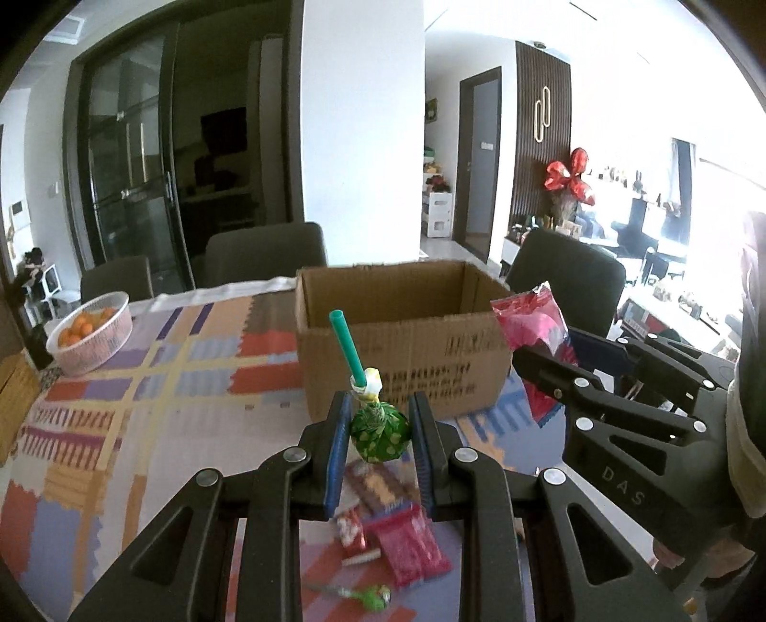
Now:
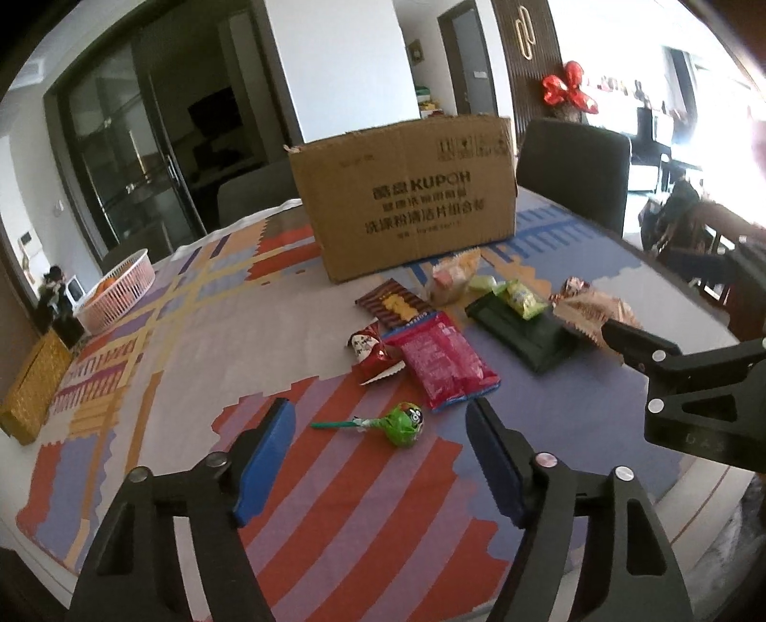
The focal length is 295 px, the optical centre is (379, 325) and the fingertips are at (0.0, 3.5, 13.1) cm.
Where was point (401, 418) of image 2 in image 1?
[376, 599]
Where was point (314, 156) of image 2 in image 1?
[322, 339]
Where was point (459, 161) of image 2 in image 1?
[464, 355]
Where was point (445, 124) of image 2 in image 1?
[462, 322]
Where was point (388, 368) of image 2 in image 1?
[366, 552]
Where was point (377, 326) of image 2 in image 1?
[359, 508]
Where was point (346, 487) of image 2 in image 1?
out of view
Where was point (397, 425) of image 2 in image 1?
[372, 601]
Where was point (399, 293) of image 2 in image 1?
[381, 473]
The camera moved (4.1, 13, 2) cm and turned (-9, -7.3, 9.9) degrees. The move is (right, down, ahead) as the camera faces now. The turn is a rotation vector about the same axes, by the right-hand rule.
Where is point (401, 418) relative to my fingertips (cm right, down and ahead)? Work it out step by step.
Same point in image 1: (376, 599)
Lens distortion: too large to triangulate
Depth by eye ≈ 15.9 cm
Right of the camera ≈ 1.2 cm
Down from the camera ≈ 5.2 cm
From the fingertips = (right, down, depth) − fingertips = (1.2, 5.2, 15.9) − (0.0, 3.5, 13.1) = (1.2, 1.7, 2.8) cm
Is that point where the fingertips would close? no
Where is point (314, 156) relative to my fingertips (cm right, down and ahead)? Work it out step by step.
Same point in image 1: (322, 339)
Lens distortion: too large to triangulate
Depth by eye ≈ 22.8 cm
Right of the camera ≈ -5.8 cm
Down from the camera ≈ -15.2 cm
From the fingertips = (right, down, depth) − fingertips = (-5.8, -15.2, 22.8) − (0.0, 3.5, 13.1) = (-5.8, -18.7, 9.7) cm
Is that point where the fingertips would close? no
